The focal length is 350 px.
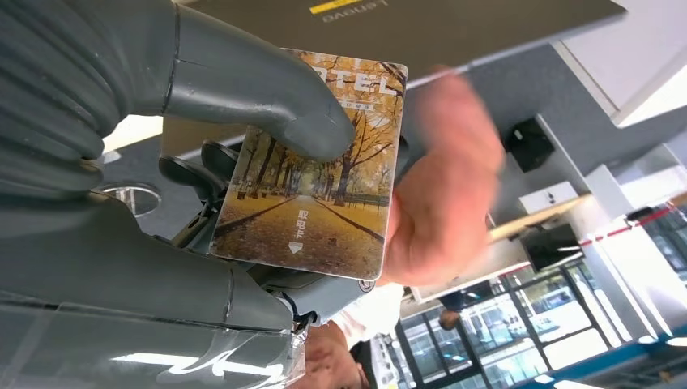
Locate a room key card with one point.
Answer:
[315, 169]

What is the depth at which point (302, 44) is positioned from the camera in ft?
0.992
